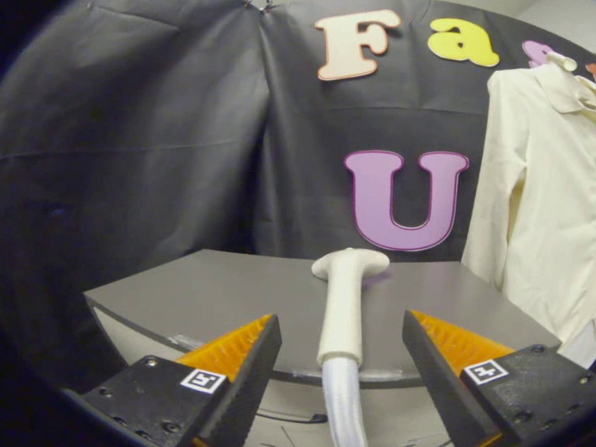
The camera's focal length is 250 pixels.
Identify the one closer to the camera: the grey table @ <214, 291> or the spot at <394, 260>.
the grey table @ <214, 291>
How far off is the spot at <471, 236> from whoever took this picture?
around 322 mm
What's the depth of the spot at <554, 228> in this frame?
around 202 mm
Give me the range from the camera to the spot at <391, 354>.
around 174 mm
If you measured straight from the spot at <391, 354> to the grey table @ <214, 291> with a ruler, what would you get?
around 245 mm
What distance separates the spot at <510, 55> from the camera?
around 387 mm
